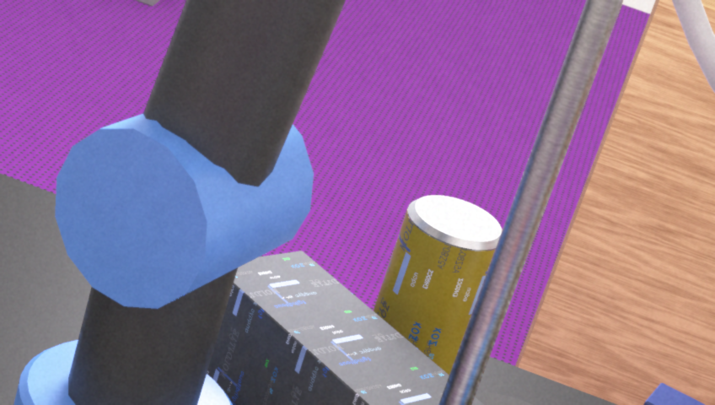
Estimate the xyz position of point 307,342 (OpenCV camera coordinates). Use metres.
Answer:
(-0.030, 0.083, 1.020)

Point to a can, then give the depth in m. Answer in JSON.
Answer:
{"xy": [438, 274], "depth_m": 1.099}

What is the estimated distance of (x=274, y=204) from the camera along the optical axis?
92.0 centimetres

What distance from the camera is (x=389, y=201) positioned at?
142.50 inches

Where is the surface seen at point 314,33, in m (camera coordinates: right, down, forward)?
(-0.021, -0.084, 0.858)

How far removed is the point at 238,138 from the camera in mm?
875

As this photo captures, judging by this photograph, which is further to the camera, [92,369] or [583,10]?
[92,369]

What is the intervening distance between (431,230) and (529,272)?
2.44 m

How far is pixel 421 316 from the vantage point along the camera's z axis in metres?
1.11

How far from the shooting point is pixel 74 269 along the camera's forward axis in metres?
1.17

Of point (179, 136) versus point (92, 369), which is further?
point (92, 369)

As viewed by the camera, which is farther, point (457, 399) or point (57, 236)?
point (57, 236)

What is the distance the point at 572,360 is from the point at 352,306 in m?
1.89

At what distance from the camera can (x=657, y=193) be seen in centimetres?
277.1

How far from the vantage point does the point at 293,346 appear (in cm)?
102.1

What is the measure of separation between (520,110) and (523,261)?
3.50 metres

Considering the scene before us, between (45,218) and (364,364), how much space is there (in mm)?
312

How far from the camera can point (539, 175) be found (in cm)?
81.9
